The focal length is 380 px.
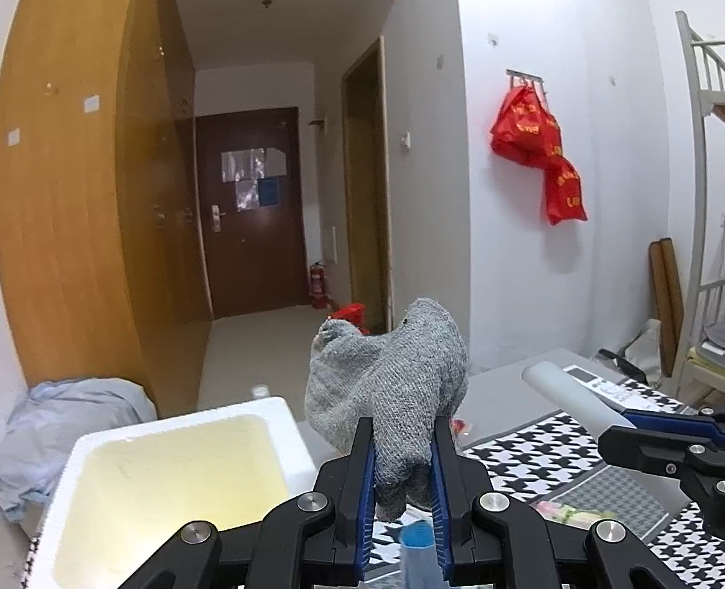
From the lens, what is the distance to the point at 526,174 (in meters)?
1.426

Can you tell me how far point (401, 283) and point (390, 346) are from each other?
2.004 m

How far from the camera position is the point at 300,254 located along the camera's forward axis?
151.99 inches

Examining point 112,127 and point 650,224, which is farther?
point 650,224

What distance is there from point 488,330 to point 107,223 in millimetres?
1522

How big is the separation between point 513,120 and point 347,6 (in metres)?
1.885

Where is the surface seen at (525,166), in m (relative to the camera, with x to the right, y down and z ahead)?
(0.654, -0.539, 1.414)

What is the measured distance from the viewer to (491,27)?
123.4cm

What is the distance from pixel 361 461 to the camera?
0.307ft

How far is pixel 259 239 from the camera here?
12.148ft

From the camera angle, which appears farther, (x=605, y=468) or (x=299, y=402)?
(x=299, y=402)

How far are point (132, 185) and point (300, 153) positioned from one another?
2554 millimetres

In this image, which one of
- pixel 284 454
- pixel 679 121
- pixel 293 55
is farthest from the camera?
pixel 293 55

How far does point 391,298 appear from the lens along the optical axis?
7.475 ft

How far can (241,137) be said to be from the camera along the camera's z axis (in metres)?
3.419

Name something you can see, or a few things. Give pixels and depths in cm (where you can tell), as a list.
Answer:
- grey knitted sock (391, 387): 11.2 cm
- white foam box (86, 530)
- blue pouch (430, 567)

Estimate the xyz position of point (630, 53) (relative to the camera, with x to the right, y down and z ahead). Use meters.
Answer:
(1.475, -1.465, 1.482)

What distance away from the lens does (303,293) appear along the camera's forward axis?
12.971 ft
